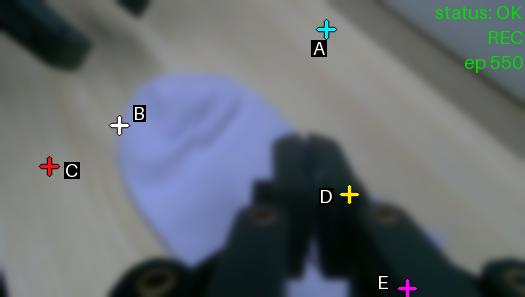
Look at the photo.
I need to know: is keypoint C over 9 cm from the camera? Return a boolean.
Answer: true
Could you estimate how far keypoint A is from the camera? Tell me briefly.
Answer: Close to 22.2 cm.
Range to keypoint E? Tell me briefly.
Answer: About 4.8 cm from the camera.
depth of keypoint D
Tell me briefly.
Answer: Approximately 7.0 cm.
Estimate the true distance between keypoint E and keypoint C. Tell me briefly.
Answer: About 17.9 cm apart.
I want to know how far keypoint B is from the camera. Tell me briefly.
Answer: Roughly 18.4 cm from the viewpoint.
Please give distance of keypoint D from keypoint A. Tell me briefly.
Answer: Best guess: 17.9 cm.
